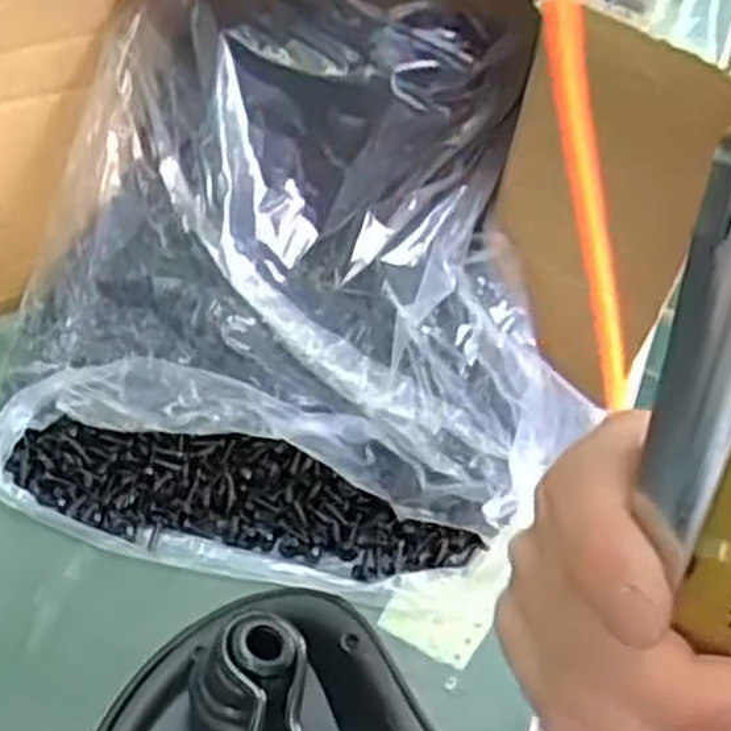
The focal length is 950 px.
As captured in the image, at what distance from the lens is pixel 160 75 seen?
568 millimetres

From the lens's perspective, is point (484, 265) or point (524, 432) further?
point (484, 265)

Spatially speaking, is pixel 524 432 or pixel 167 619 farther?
pixel 524 432

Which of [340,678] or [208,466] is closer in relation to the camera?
[340,678]

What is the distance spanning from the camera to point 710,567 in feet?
0.679

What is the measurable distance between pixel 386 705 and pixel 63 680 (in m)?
0.187

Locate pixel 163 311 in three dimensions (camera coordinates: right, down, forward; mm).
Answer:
(-129, -32, 601)

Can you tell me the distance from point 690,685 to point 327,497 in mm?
375

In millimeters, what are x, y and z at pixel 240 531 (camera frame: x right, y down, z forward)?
(-76, 100, 556)

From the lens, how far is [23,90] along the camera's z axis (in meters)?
0.569

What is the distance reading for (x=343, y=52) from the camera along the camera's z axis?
55.8 centimetres

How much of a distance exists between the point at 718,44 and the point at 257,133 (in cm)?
78.4

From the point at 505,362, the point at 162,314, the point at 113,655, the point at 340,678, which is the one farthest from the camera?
the point at 162,314

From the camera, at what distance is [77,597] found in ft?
1.692

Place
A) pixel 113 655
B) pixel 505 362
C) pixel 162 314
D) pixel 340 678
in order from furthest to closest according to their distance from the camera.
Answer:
pixel 162 314 → pixel 505 362 → pixel 113 655 → pixel 340 678

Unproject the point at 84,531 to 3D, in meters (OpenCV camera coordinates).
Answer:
(-0.168, 0.098, 0.542)

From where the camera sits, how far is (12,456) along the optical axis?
1.845 ft

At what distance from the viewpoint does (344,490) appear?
1.866 ft

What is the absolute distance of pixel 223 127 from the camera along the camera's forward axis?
55.5 centimetres

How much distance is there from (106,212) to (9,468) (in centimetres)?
17.1

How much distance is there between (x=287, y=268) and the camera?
1.938 feet

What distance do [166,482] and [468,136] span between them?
0.272 meters

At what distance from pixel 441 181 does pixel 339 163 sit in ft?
0.215
